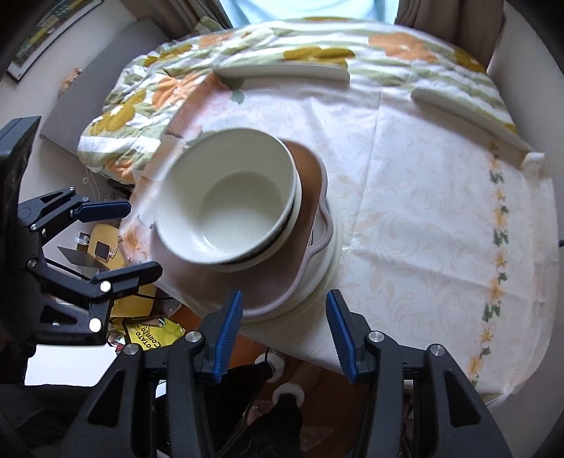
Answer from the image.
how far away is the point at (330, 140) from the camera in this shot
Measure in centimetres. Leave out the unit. 25.4
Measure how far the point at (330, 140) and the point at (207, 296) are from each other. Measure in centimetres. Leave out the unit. 23.2
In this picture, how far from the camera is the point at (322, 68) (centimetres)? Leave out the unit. 26.0
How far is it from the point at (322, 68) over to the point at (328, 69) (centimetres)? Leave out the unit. 1.0
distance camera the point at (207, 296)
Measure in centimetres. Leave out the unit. 15.9
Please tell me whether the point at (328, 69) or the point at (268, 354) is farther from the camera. point at (268, 354)
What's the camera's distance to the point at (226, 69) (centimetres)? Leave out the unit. 31.1
